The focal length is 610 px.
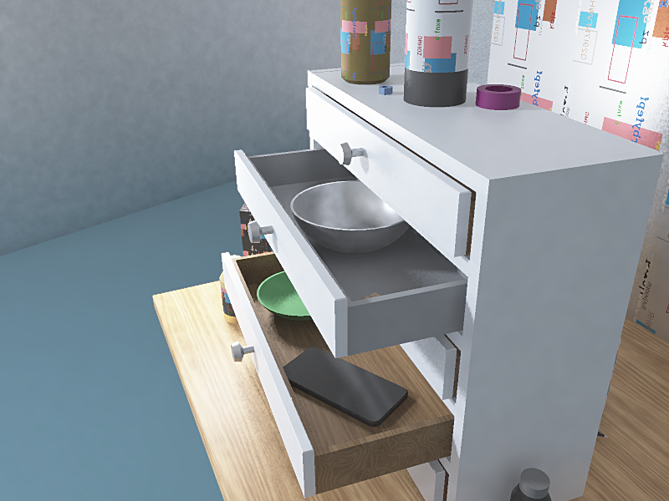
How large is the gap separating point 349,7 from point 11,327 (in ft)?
7.548

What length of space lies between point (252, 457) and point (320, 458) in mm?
233

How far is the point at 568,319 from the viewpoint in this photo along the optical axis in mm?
609

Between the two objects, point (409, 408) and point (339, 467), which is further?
point (409, 408)

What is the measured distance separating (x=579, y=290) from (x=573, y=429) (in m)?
0.191

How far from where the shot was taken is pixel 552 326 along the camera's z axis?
0.605 metres

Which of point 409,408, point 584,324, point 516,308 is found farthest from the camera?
point 409,408

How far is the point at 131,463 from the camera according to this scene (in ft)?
6.142

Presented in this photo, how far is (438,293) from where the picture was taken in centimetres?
57.5

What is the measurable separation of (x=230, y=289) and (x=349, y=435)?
338 mm

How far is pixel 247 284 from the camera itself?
1019 mm

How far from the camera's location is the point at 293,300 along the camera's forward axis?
968 millimetres

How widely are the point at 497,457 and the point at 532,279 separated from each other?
222 millimetres

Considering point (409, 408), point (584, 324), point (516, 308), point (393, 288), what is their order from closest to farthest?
point (516, 308) → point (584, 324) → point (393, 288) → point (409, 408)

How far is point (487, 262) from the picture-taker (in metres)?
0.542

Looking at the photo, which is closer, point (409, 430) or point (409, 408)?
point (409, 430)

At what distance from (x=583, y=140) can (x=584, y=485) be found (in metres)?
0.425

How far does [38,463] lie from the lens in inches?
73.92

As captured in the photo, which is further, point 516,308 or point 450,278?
point 450,278

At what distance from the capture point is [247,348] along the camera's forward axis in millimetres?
803

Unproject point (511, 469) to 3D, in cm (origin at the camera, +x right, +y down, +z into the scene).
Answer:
(19.7, 24.5, 68.4)

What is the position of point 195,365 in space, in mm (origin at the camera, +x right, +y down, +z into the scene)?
(-226, 187, 998)

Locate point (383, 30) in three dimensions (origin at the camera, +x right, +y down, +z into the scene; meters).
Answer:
(0.065, -0.291, 0.811)
